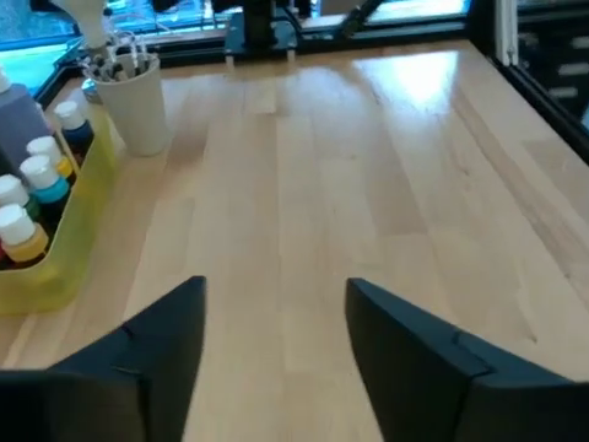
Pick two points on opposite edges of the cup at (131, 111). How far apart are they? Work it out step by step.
Real size ≈ 12.4 cm
Endpoints: (124, 54), (138, 155)
Apparent size = sqrt((138 - 124)^2 + (155 - 54)^2) = 102 px
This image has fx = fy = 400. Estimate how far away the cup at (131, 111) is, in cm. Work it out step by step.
Depth = focal length * real size / apparent size = 400 * 12.4 / 102 = 48.6 cm
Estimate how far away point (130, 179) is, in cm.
49.4
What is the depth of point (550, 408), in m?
0.04
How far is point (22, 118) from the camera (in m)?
0.39
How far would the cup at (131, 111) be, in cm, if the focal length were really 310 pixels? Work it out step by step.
Depth = focal length * real size / apparent size = 310 * 12.4 / 102 = 37.7 cm
